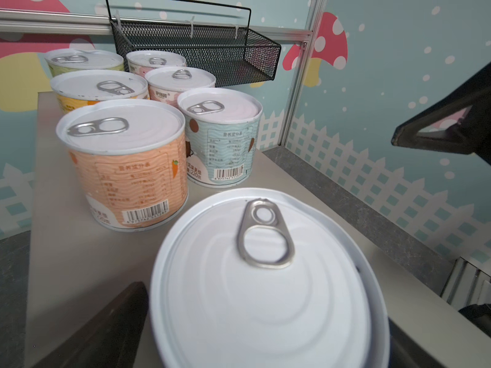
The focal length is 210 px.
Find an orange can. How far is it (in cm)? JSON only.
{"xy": [122, 138], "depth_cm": 12.5}
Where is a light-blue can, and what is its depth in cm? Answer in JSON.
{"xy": [222, 113], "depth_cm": 17.3}
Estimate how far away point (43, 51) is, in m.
0.412
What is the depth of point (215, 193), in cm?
18.7
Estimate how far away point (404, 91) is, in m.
0.612
